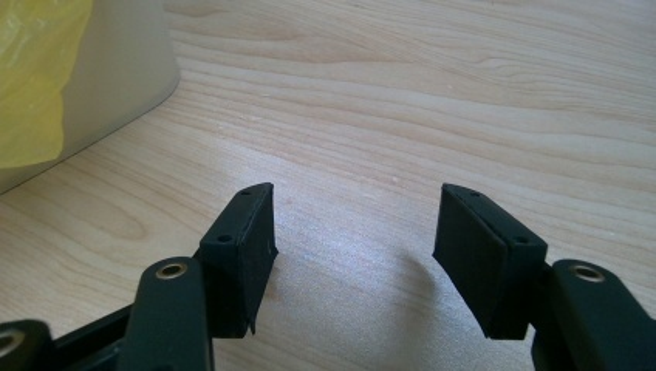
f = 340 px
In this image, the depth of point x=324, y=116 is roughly 14.9 centimeters.
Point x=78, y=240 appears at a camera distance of 11.0 centimeters.
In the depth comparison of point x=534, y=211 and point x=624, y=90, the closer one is point x=534, y=211.
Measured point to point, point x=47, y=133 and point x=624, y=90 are 25.1 centimeters apart.
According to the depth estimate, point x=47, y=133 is 9.2 centimeters from the camera.
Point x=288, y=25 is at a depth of 18.7 centimeters.
